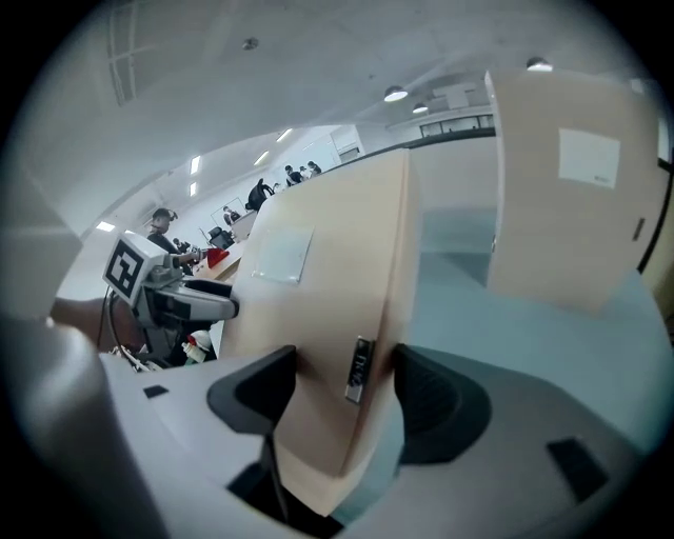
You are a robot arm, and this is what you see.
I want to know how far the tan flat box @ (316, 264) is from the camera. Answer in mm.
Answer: Approximately 105 millimeters.
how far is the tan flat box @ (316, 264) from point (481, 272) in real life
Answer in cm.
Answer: Approximately 34.3 centimeters.
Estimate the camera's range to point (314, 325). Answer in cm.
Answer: Approximately 9.4 centimeters.
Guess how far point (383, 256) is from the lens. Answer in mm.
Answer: Approximately 85 millimeters.
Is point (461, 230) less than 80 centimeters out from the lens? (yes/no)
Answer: Yes.
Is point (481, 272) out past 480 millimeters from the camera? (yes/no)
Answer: No.
